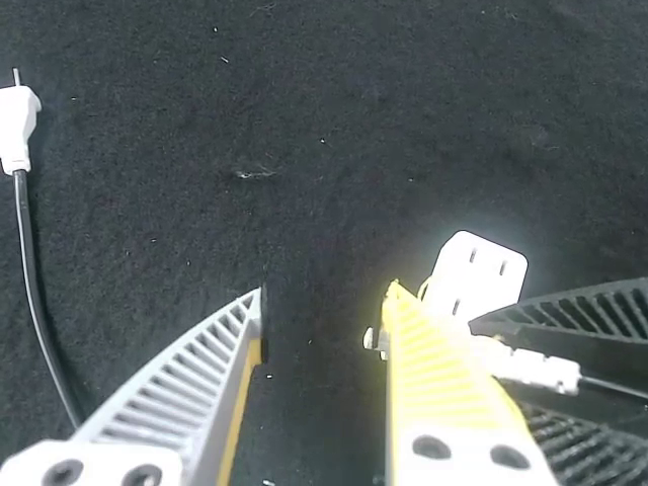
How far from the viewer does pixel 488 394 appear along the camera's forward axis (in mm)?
82

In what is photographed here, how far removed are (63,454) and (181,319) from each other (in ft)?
0.353

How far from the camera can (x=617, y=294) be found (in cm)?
11.3

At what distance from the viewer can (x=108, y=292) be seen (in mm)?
179

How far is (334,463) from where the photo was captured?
0.529ft

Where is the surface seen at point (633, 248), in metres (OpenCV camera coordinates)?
(0.138, 0.005, 0.199)

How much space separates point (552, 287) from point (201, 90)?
179 mm

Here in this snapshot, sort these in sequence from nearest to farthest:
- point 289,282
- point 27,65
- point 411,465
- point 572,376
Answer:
point 411,465
point 572,376
point 289,282
point 27,65

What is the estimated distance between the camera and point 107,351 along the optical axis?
0.559 feet

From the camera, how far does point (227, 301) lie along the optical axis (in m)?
0.180

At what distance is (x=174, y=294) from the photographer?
18.0 centimetres

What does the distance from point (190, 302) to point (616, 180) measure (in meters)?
0.197

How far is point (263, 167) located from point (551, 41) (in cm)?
17.0

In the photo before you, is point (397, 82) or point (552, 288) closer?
point (552, 288)

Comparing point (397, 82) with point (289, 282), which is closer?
point (289, 282)

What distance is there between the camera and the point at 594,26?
0.251m

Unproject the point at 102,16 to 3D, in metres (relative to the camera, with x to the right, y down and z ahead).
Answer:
(-0.107, -0.112, 0.235)

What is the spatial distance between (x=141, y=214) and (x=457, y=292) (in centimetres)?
13.0

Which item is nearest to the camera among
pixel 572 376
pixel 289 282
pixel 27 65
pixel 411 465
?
pixel 411 465

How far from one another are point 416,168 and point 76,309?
15.3 cm

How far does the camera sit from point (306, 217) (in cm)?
19.7

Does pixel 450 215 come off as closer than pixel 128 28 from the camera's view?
Yes

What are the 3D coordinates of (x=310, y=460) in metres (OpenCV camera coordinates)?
(-0.001, 0.078, 0.161)
